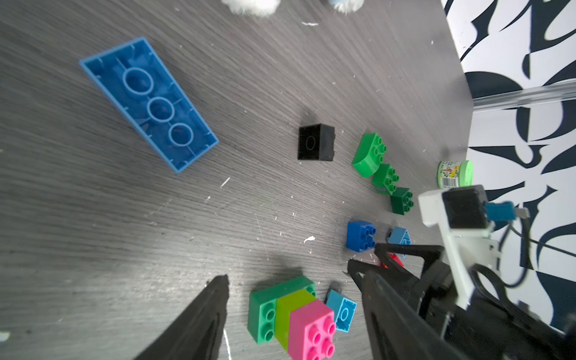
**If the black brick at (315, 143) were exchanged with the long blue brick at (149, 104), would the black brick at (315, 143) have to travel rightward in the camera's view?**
no

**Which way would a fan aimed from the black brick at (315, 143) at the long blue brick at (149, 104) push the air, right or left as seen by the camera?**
left

